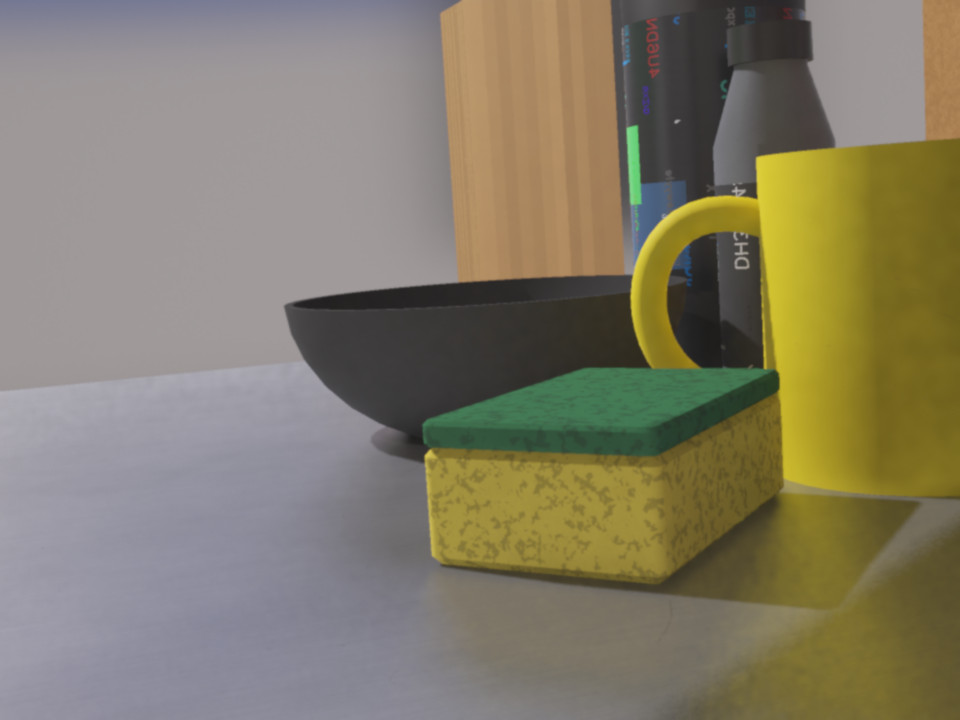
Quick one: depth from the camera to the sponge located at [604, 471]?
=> Approximately 25.6 centimetres.
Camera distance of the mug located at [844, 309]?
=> 31.7 centimetres.
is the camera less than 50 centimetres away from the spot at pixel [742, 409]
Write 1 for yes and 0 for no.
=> 1
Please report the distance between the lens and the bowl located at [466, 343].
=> Estimated at 38.8 centimetres.
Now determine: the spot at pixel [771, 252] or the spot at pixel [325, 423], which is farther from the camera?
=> I'd go with the spot at pixel [325, 423].
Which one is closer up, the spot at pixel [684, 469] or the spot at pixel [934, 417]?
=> That's the spot at pixel [684, 469].
